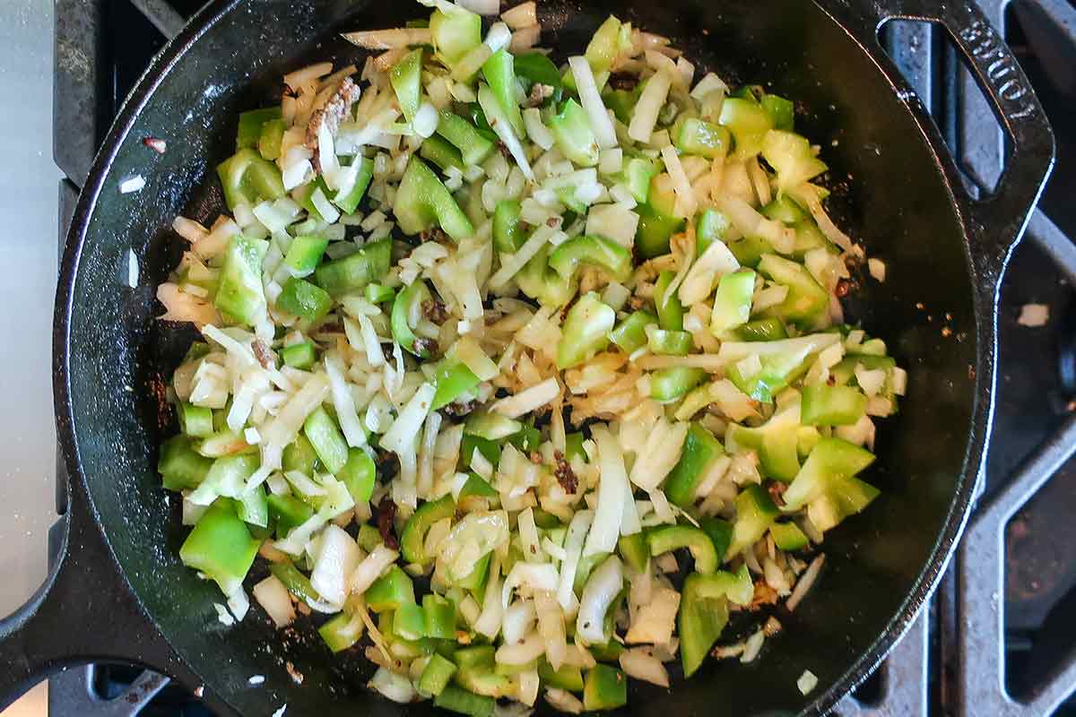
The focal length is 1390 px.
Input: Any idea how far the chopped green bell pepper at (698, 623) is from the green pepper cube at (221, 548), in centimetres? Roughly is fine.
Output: 16 centimetres
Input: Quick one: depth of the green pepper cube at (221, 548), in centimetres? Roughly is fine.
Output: 45 centimetres.
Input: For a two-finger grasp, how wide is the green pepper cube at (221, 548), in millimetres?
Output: The green pepper cube at (221, 548): about 25 millimetres.
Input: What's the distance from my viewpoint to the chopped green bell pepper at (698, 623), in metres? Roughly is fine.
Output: I'd say 0.46 metres.
